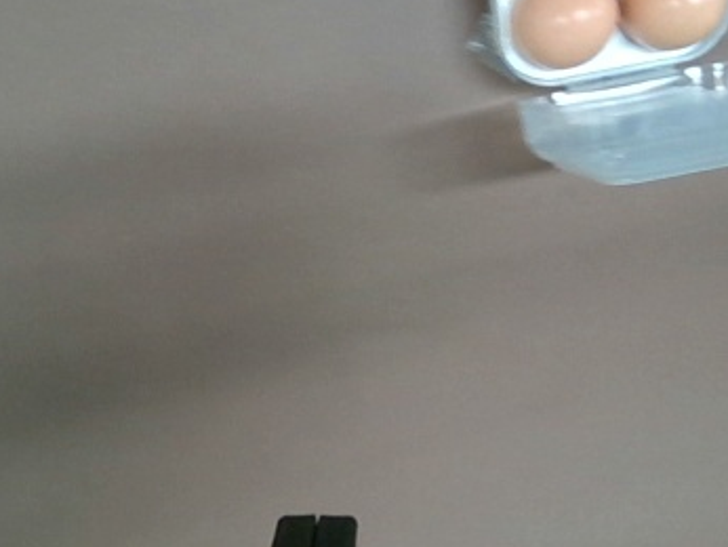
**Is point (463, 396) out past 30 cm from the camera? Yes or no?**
yes

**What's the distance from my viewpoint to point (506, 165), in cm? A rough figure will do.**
39 cm

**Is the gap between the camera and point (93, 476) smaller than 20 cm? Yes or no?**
no

